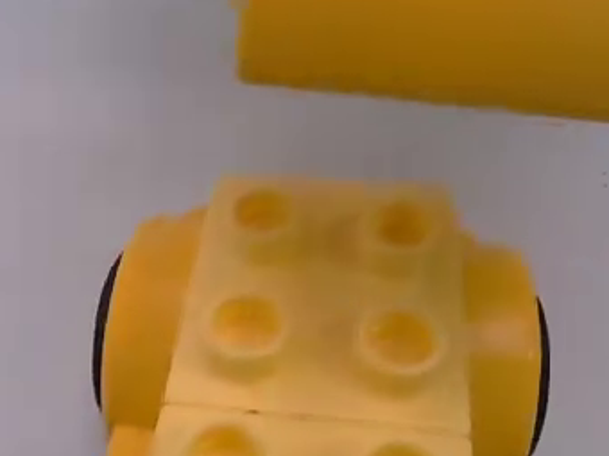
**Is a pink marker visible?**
No.

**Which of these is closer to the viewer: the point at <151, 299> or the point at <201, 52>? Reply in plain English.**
The nearer one is the point at <151, 299>.

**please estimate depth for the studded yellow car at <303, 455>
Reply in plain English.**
It's 6.5 centimetres away.

